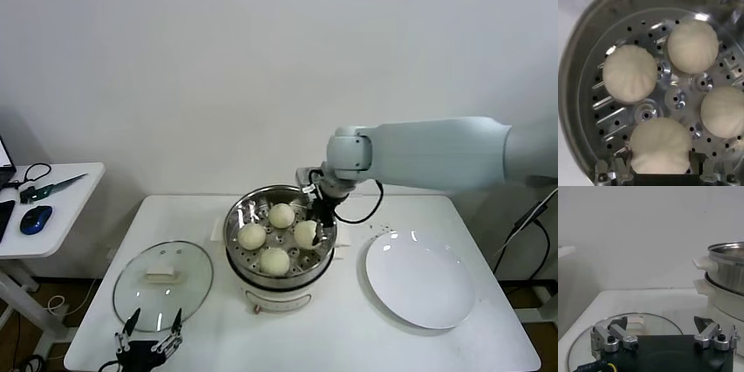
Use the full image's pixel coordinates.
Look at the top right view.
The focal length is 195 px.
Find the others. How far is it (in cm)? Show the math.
Location: (629, 72)
Edge pixels: (609, 93), (650, 53)
Apparent size = sqrt((650 - 609)**2 + (93 - 53)**2) = 57 px
Actual size ~ 7.7 cm
Depth = focal length * actual size / apparent size = 195 * 7.7 / 57 = 26.3 cm
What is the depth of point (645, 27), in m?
0.289
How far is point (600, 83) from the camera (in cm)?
28.0
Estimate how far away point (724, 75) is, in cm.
30.1
